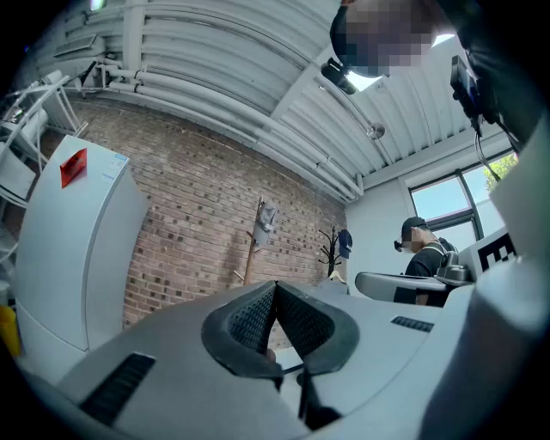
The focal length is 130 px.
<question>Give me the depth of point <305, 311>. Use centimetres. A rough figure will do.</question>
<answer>7</answer>
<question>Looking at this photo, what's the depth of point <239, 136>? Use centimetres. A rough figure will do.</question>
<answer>137</answer>
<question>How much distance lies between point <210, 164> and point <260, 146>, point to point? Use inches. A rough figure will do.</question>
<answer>24</answer>
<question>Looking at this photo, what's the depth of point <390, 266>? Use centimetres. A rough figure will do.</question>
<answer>140</answer>
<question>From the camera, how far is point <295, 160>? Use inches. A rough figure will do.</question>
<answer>62</answer>
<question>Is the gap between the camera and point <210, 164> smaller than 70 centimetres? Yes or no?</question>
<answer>no</answer>
